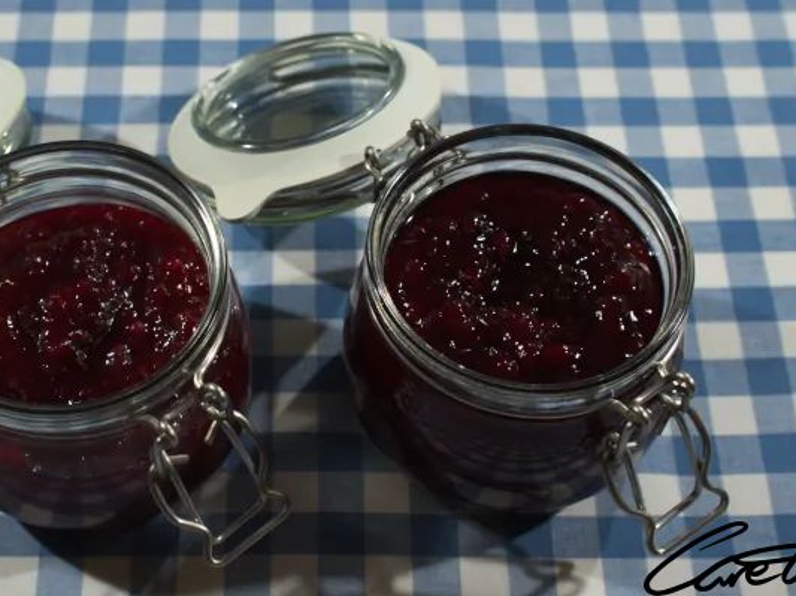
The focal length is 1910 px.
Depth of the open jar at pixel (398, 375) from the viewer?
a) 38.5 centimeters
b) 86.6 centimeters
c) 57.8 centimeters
c) 57.8 centimeters
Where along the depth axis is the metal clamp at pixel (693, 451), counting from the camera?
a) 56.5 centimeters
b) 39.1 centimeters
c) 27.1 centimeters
a) 56.5 centimeters
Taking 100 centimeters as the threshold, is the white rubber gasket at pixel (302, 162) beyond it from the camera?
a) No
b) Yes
a) No
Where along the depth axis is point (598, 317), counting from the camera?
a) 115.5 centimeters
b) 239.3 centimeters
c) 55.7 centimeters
c) 55.7 centimeters
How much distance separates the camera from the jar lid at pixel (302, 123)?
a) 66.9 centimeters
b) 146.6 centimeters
a) 66.9 centimeters
